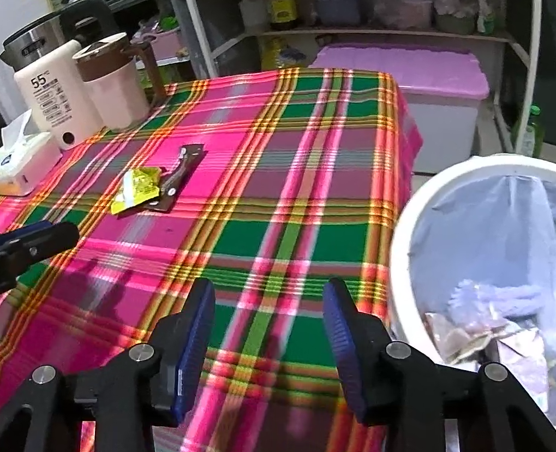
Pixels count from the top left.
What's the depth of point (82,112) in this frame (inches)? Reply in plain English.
The range from the camera to point (82,112) is 17.2 in.
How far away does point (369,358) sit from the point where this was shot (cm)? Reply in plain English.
The estimated depth of point (369,358) from the camera is 8.1 cm.
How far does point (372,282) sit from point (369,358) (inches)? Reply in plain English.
The direct distance between point (369,358) and point (372,282) works out to 5.1 in.
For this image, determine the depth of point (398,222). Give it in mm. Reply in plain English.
The distance from the camera to point (398,222) is 246 mm.
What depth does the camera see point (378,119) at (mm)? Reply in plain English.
Relative to the camera, point (378,119) sits at a depth of 333 mm.
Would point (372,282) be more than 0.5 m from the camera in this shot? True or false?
False.
